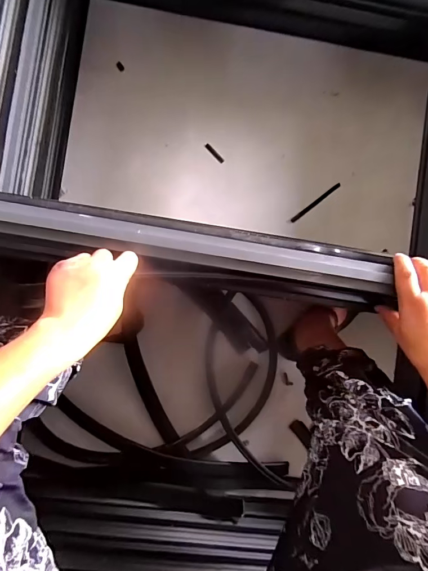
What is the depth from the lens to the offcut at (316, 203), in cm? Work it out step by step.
Edges: (290, 222), (340, 184)
Real span across the line of sight ~ 15.0 cm
Span in the image = sqrt((340 - 290)**2 + (222 - 184)**2) = 63 px
Focal length ~ 350 px
Depth = focal length * real span / span in the image = 350 * 15.0 / 63 = 83.3 cm
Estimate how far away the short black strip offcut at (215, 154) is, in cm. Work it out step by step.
Edges: (205, 144), (223, 163)
Real span across the line of sight ~ 6.1 cm
Span in the image = sqrt((223 - 205)**2 + (163 - 144)**2) = 26 px
Depth = focal length * real span / span in the image = 350 * 6.1 / 26 = 82.1 cm
